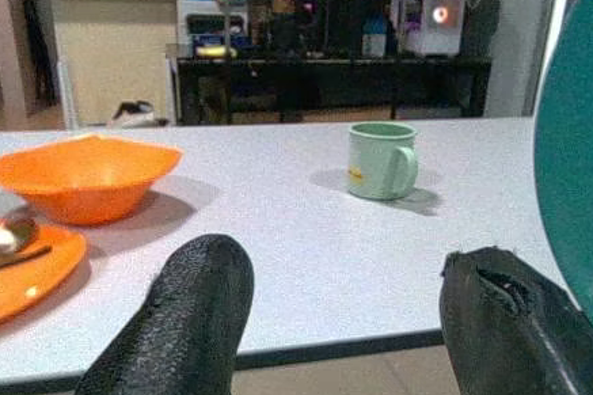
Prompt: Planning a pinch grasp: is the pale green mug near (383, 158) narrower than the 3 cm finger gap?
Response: no

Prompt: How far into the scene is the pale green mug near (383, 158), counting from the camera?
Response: I'd say 63.7 cm.

